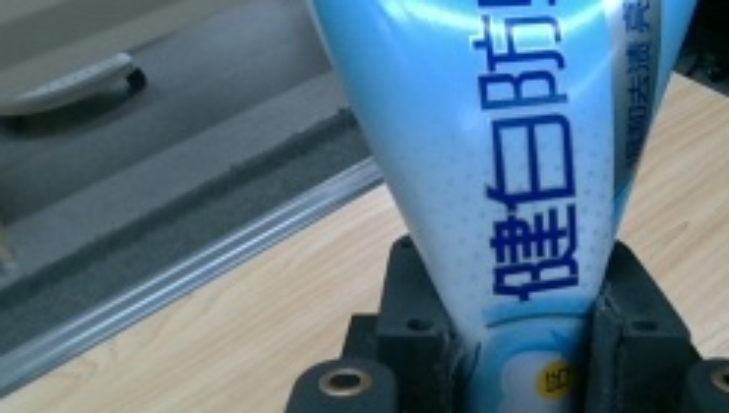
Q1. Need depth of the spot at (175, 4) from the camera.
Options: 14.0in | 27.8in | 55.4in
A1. 55.4in

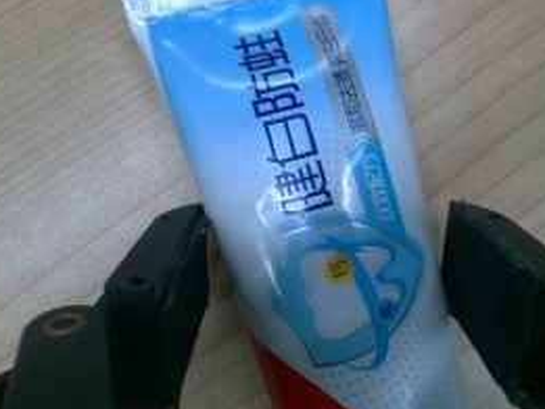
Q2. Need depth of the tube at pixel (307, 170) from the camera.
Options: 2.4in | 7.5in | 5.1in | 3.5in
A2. 3.5in

